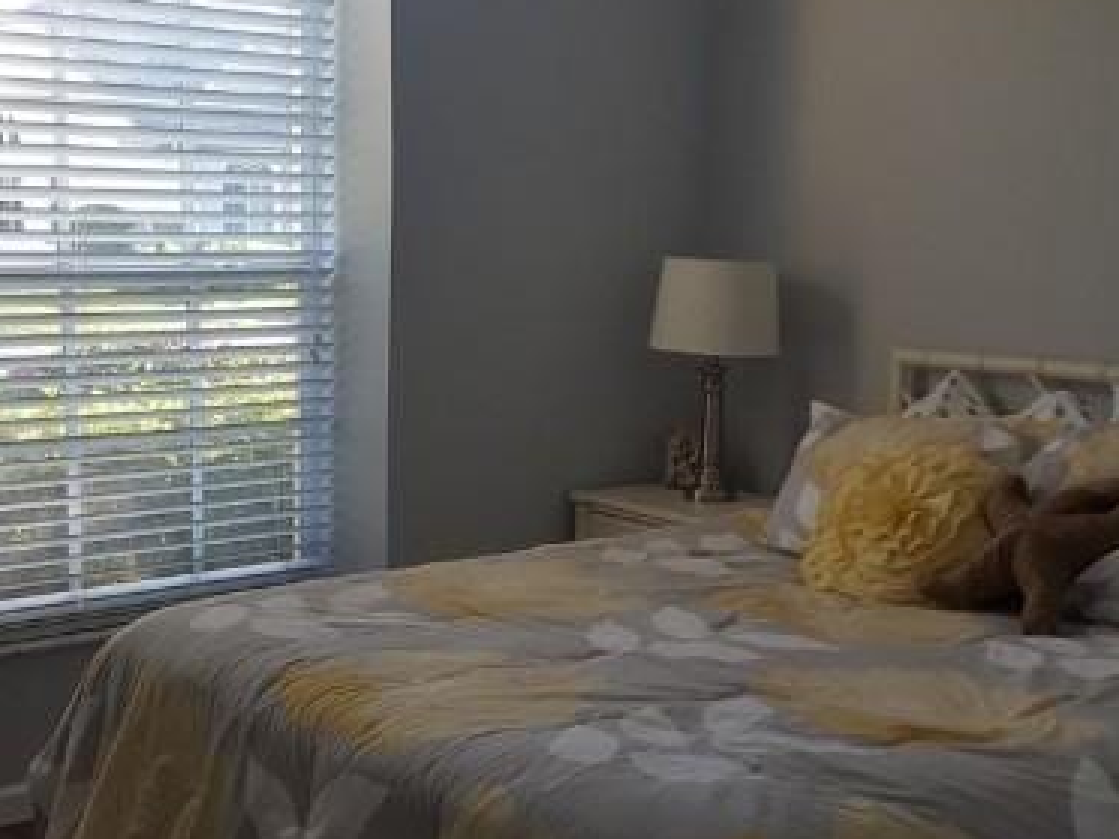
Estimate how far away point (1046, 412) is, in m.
3.435
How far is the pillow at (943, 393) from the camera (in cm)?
382.2
